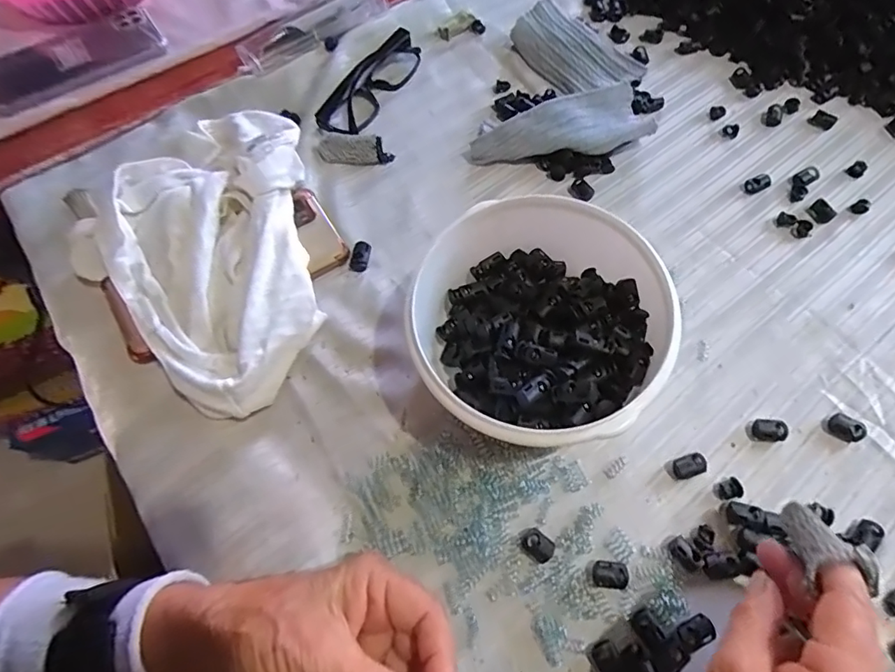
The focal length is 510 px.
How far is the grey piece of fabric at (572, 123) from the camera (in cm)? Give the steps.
Edge pixels: (465, 157), (651, 116)
Physical size ≈ 16.9 cm
Apparent size = sqrt((651 - 465)^2 + (157 - 116)^2) = 190 px
Depth = focal length * physical size / apparent size = 510 * 16.9 / 190 = 45.4 cm
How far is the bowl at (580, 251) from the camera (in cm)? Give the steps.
Edge pixels: (404, 321), (682, 321)
Physical size ≈ 18.7 cm
Apparent size = 682 - 404 = 278 px
Depth = focal length * physical size / apparent size = 510 * 18.7 / 278 = 34.3 cm
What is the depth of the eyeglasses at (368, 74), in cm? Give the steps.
Edge pixels: (409, 32), (320, 130)
Physical size ≈ 12.9 cm
Apparent size = sqrt((409 - 320)^2 + (130 - 32)^2) = 132 px
Depth = focal length * physical size / apparent size = 510 * 12.9 / 132 = 49.8 cm
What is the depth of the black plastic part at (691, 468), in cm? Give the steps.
Edge pixels: (670, 474), (706, 460)
Physical size ≈ 2.5 cm
Apparent size = sqrt((706 - 670)^2 + (474 - 460)^2) = 39 px
Depth = focal length * physical size / apparent size = 510 * 2.5 / 39 = 32.7 cm
